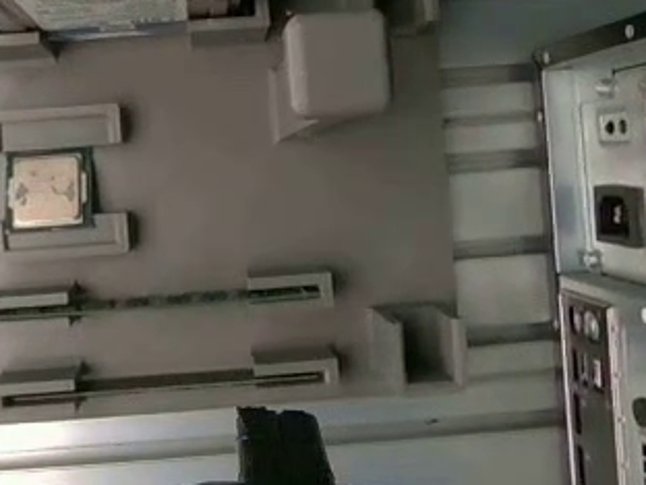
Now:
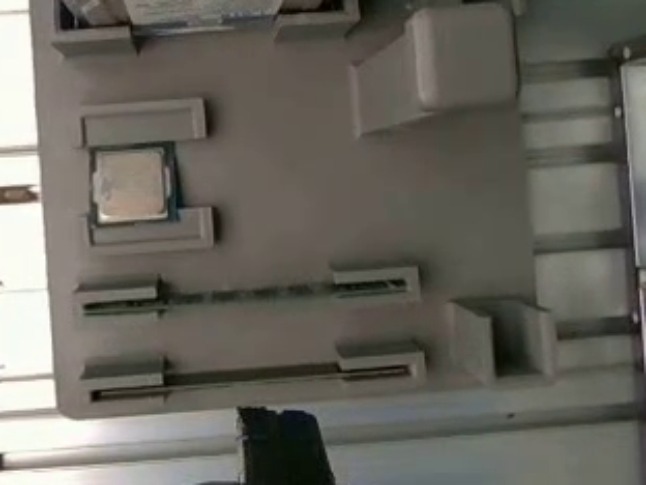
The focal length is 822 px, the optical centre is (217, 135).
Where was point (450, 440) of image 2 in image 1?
[370, 446]
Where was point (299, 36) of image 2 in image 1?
[212, 41]
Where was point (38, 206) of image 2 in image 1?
out of view
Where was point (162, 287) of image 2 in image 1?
[76, 292]
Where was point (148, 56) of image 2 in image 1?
[66, 62]
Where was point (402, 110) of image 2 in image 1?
[300, 117]
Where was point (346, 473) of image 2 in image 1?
hidden
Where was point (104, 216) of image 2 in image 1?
[19, 221]
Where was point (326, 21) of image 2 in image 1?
[234, 27]
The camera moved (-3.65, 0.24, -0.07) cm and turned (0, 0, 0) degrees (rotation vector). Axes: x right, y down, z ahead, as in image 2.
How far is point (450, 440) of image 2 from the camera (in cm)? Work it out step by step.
In image 1: (370, 446)
Lens distortion: small
With the camera's turn undone = (370, 446) rotated by (0, 0, 0) degrees = (370, 446)
Disparity in x = 370 - 450 = -80 px
Pixels from centre = 370 - 217 = 153 px
Depth = (focal length · move right - pixels from centre · move ahead) / disparity = (822 · (-3.65) - 153 · (-0.07)) / (-80) = (-3000.3 - (-10.71)) / (-80) = -2989.59 / (-80) = 37.4 cm
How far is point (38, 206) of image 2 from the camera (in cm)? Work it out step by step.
In image 1: out of view, so can't triangulate
Depth by eye ≈ 37.1 cm
